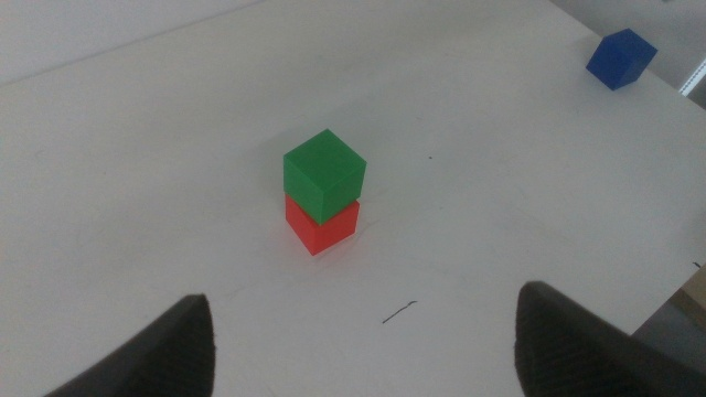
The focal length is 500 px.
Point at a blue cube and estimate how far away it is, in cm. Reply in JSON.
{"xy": [620, 57], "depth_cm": 62.8}
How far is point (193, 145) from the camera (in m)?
0.563
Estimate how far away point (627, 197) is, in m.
0.552
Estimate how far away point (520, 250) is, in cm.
50.4
